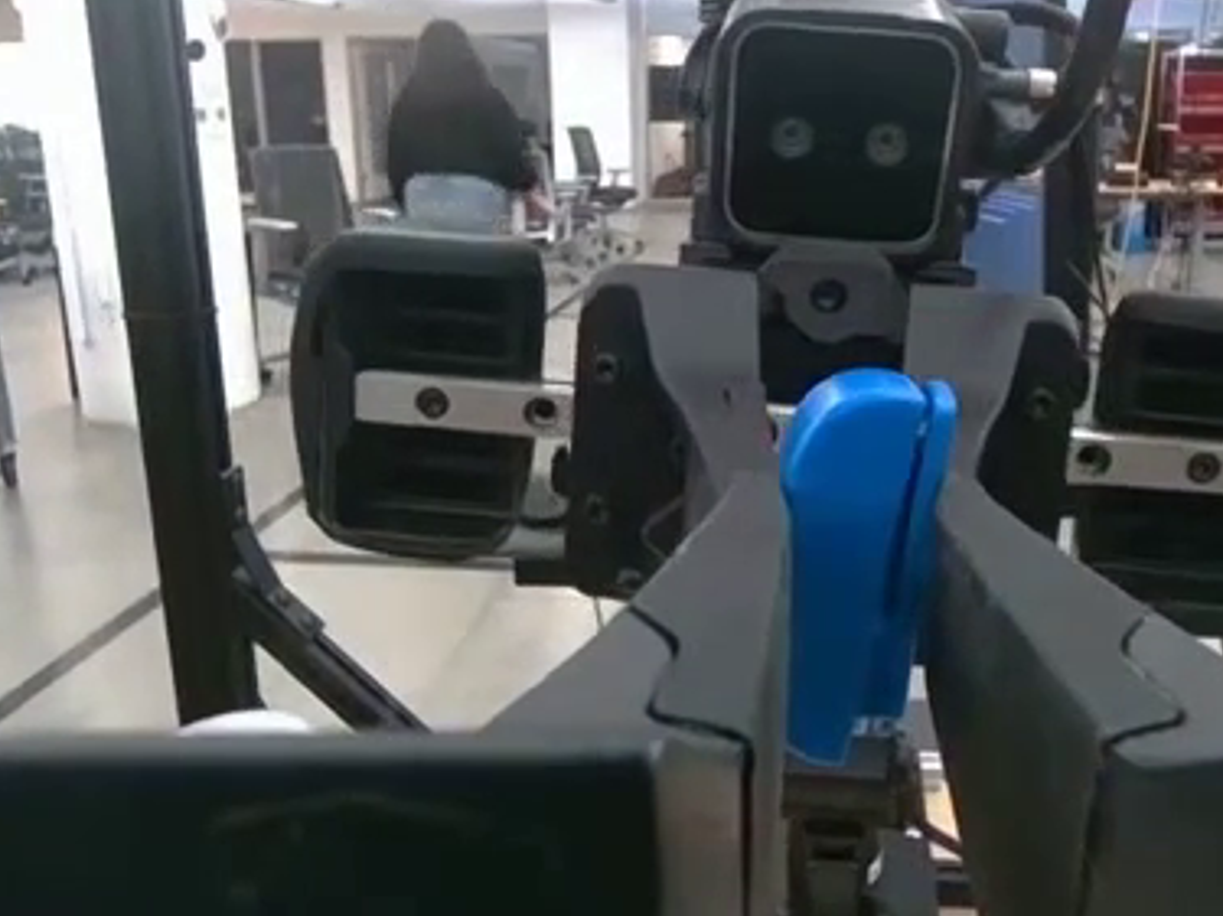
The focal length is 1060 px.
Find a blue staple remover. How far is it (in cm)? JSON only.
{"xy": [872, 428], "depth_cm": 10.1}
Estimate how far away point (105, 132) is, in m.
0.54
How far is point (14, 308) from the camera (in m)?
5.10
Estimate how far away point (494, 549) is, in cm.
20.4
